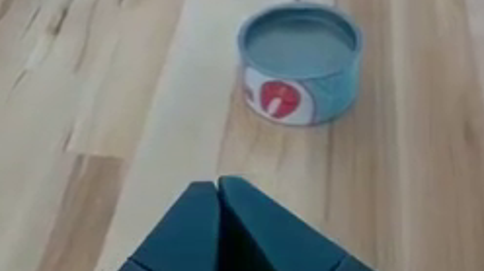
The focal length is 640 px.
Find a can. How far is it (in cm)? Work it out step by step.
Position in the image: (301, 38)
Opposite edges: (242, 63), (358, 63)
Apparent span = 358 − 242 = 116 px
True span ≈ 5.8 cm
Depth = focal length × true span / apparent span = 640 × 5.8 / 116 = 32.0 cm
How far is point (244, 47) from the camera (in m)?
0.338
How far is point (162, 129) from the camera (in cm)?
34.4
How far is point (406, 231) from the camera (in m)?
0.281
